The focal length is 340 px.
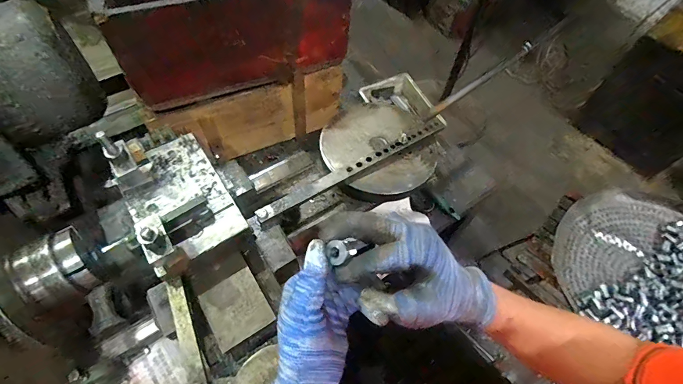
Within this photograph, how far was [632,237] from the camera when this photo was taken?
0.724 m

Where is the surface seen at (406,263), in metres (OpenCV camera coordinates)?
(0.051, 0.056, 0.271)

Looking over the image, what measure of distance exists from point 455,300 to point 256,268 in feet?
0.841

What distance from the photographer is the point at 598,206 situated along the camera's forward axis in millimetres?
746

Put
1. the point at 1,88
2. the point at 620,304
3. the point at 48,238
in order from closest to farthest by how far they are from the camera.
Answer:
the point at 48,238 → the point at 1,88 → the point at 620,304

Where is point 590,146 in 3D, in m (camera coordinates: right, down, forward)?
(1.255, -0.229, 1.760)

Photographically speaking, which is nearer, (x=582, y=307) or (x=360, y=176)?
(x=360, y=176)

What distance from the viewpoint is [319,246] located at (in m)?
0.284

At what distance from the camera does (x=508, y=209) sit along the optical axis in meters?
1.624

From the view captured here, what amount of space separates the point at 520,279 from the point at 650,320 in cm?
19.9

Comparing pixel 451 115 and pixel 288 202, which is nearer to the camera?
pixel 288 202

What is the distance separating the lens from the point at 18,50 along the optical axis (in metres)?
0.464

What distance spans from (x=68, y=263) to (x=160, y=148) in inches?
7.57

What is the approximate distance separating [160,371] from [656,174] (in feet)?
7.639

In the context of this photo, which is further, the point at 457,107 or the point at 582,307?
the point at 457,107

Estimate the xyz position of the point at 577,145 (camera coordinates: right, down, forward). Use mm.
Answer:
(1187, -235, 1756)

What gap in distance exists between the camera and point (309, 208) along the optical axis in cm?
54.6

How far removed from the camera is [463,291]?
0.938ft

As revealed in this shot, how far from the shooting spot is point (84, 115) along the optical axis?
538 millimetres

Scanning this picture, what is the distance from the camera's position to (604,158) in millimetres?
1735

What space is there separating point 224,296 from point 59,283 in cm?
16.0

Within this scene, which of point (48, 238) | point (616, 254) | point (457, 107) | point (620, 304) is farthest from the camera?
point (457, 107)

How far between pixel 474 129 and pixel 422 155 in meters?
1.185
